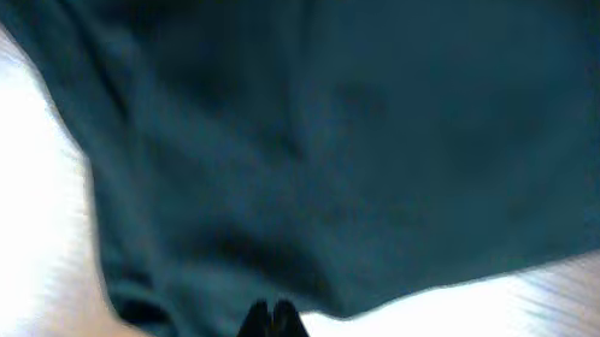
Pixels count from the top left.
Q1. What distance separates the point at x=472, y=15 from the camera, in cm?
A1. I'd say 13.6 cm.

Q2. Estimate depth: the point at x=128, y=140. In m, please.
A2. Its depth is about 0.166 m.

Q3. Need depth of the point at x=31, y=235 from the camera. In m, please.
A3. Approximately 0.197 m.

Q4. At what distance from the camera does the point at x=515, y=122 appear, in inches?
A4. That's 6.0 in.

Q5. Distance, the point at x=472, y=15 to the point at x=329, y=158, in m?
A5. Straight line: 0.072 m.

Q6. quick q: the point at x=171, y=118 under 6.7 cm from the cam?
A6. Nope.

